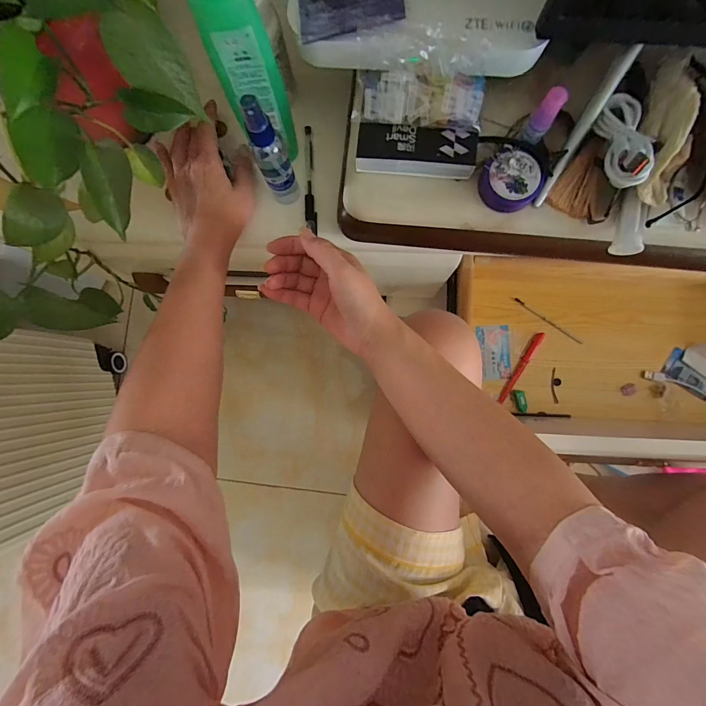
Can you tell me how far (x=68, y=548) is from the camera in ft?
0.695

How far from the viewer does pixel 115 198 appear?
252 millimetres

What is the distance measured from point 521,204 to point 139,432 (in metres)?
0.366

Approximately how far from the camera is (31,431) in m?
0.555

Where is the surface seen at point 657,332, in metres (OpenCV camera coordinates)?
(0.487, -0.034, 0.543)

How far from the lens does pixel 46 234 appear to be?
0.296m

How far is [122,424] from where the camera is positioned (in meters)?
0.253

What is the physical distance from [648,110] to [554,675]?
419 mm

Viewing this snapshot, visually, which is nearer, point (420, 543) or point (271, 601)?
point (420, 543)

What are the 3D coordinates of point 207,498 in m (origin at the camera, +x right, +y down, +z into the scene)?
(-0.103, 0.103, 0.240)

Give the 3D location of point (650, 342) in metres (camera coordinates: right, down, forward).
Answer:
(0.482, -0.017, 0.551)

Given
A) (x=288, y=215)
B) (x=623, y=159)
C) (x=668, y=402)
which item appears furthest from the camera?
(x=668, y=402)

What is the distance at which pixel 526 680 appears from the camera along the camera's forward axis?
212 millimetres

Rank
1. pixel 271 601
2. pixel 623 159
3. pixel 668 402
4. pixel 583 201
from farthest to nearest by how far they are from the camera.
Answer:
pixel 271 601
pixel 668 402
pixel 583 201
pixel 623 159

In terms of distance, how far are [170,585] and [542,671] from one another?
9.14 inches

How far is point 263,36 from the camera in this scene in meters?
0.263

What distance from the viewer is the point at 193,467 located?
24.8cm

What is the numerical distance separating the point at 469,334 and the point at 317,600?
14.11 inches

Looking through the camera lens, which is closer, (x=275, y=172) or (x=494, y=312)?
(x=275, y=172)

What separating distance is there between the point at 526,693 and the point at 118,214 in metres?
0.423

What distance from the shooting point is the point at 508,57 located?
0.276 metres

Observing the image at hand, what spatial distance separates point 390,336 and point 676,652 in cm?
24.4

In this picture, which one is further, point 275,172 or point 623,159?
point 275,172
